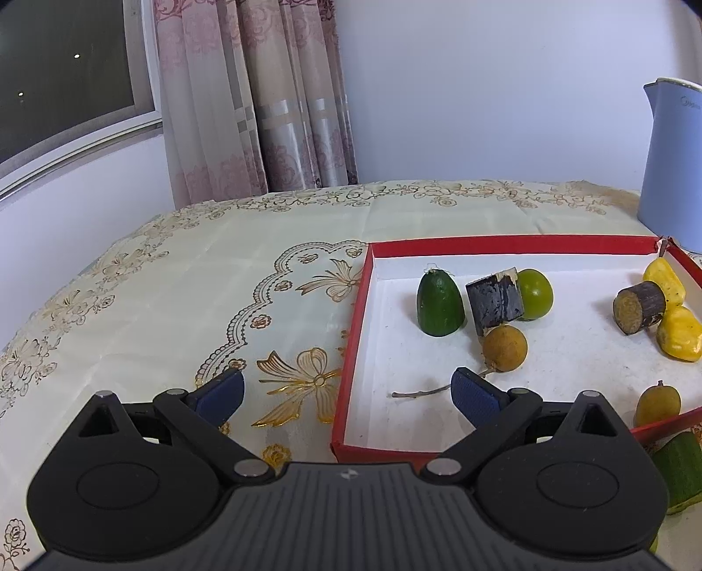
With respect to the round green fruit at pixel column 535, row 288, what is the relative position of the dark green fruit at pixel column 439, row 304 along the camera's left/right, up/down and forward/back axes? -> Left by 6.8 centimeters, down by 1.0 centimeters, forward by 0.7 centimeters
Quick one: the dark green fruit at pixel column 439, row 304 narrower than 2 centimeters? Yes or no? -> No
